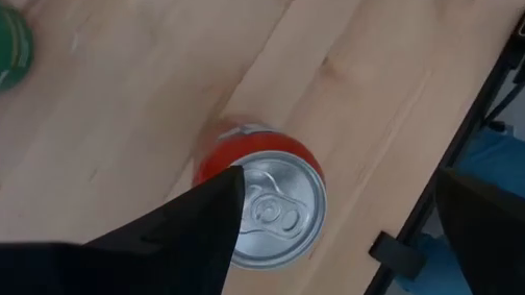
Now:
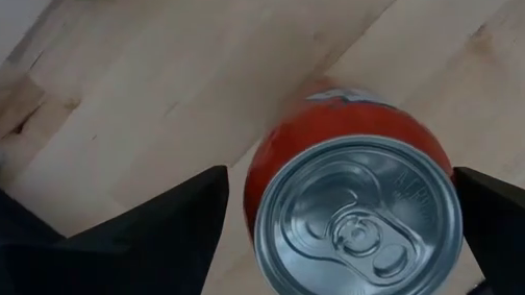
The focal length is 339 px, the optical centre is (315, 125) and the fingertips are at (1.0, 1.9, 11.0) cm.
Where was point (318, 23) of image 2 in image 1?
[206, 77]
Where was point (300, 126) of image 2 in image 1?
[217, 157]
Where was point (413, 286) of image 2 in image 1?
[308, 233]
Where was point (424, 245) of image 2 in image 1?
[307, 206]
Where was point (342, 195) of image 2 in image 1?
[253, 190]
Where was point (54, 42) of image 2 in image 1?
out of view
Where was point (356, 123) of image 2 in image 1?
[253, 146]
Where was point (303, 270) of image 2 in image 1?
[242, 243]
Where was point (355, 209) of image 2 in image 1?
[262, 196]
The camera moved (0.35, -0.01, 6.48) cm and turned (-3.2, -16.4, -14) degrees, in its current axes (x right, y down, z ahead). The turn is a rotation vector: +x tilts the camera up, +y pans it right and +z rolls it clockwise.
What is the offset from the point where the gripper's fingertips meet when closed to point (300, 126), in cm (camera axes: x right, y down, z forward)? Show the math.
Same point in image 1: (217, 157)
Lens distortion: small, but there's too little parallax to triangulate reliably
Depth ≈ 9.7 cm
Right of the camera = (x - centre x) · depth / focal length = (300 - 315) · 9.7 / 339 = -0.4 cm
Down from the camera = (y - centre y) · depth / focal length = (126 - 125) · 9.7 / 339 = 0.0 cm
Offset = (right, down, depth) - fingertips = (-0.4, 0.0, 9.7) - (1.0, 1.9, 11.0) = (-1.4, -1.9, -1.3) cm
Between the fingers? no
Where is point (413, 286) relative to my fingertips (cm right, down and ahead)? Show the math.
Same point in image 1: (308, 233)
Lens distortion: small
Corrected for the turn = (308, 233) rotated by (3.2, 16.4, 14) degrees = (381, 222)
Parallax in y = 222 - 286 = -64 px
Pixels from centre = 222 - 125 = 97 px
Depth = (focal length · move down - pixels from centre · move ahead) / parallax = (339 · (-0.01) - 97 · 6.48) / (-64) = (-3.39 - 628.56) / (-64) = -631.95 / (-64) = 9.9 cm
Right of the camera = (x - centre x) · depth / focal length = (413 - 315) · 9.9 / 339 = 2.9 cm
Down from the camera = (y - centre y) · depth / focal length = (286 - 125) · 9.9 / 339 = 4.7 cm
Offset = (right, down, depth) - fingertips = (2.9, 4.7, 9.9) - (1.0, 1.9, 11.0) = (1.9, 2.8, -1.1) cm
Between the fingers? no
